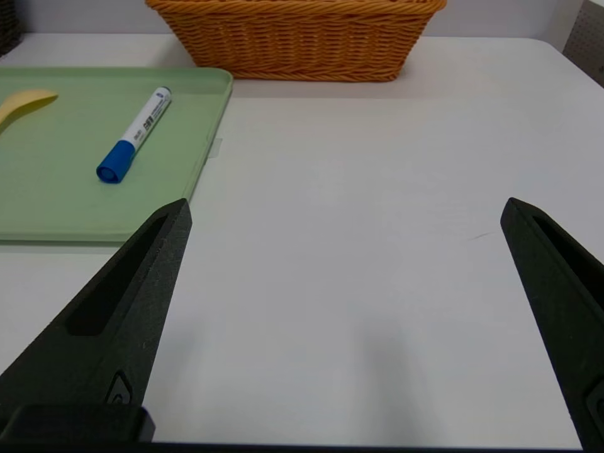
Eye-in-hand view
> Looking at this photo, what's the depth of the surface at (x=248, y=363)?
The camera depth at the surface at (x=248, y=363) is 20.2 centimetres.
> Looking at this photo, what's the depth of the surface at (x=558, y=47)?
The camera depth at the surface at (x=558, y=47) is 58.7 centimetres.
> Looking at this photo, what's the depth of the surface at (x=469, y=416)?
The camera depth at the surface at (x=469, y=416) is 18.2 centimetres.
